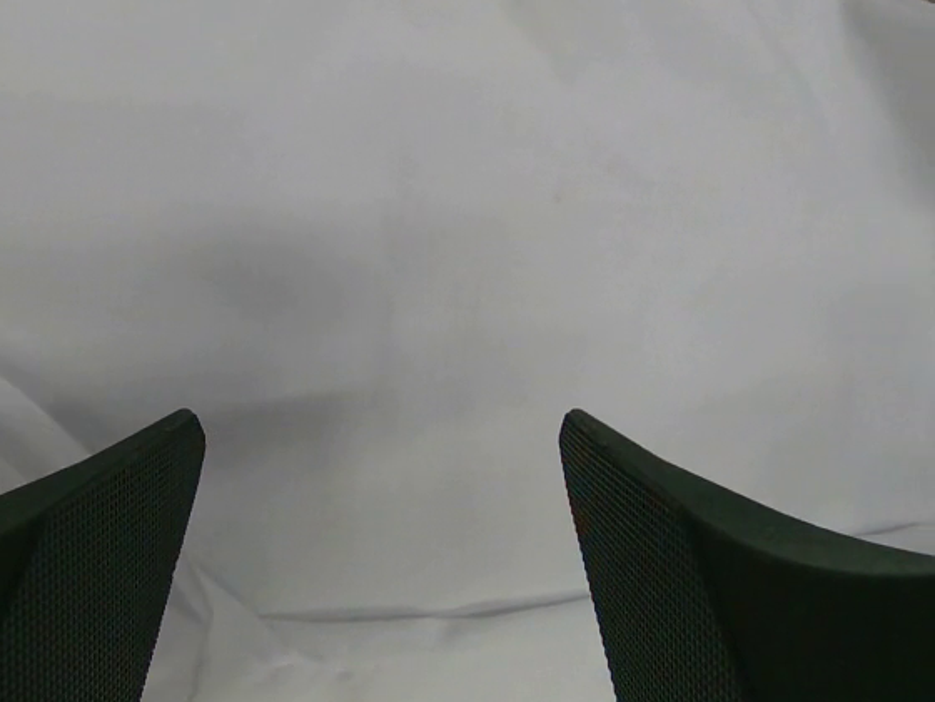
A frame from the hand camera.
[request] Estimate the straight-line distance from the gripper tips to the cloth at 379,201.
[reply] 80 mm.
